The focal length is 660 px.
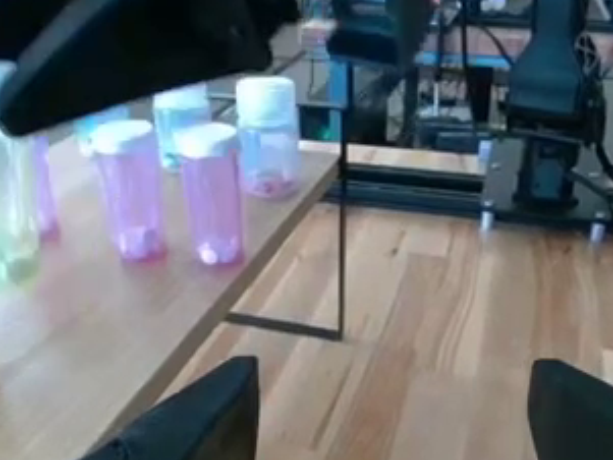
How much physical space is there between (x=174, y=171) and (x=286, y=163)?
2.66 inches

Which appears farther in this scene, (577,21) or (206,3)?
(577,21)

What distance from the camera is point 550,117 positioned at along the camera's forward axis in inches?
23.92

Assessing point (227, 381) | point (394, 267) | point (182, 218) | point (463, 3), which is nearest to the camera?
point (227, 381)

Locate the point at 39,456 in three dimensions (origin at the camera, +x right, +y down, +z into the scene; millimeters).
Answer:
(-80, 69, 199)

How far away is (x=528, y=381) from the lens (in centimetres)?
44.0

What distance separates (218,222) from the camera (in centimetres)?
29.3

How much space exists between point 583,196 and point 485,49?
110.2cm

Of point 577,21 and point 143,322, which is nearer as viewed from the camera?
point 143,322

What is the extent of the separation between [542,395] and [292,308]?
442 mm

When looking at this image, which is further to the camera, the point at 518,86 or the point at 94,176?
the point at 518,86

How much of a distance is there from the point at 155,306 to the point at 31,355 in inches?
2.02

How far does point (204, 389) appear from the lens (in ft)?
0.296

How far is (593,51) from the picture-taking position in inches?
23.18

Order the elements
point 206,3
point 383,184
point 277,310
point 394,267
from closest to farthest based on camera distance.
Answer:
point 206,3 < point 277,310 < point 394,267 < point 383,184

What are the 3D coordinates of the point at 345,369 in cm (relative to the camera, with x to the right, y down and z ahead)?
(2.8, 9.9, 46.1)

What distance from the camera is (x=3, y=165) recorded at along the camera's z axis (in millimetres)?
193

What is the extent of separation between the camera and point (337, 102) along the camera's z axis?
1.781 metres

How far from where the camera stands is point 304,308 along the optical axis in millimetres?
534

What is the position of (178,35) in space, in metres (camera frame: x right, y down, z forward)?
(-0.037, -0.057, 0.202)

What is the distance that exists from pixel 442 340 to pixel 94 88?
359 mm

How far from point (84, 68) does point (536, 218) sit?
0.537 m

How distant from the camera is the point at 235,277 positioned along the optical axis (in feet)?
0.978
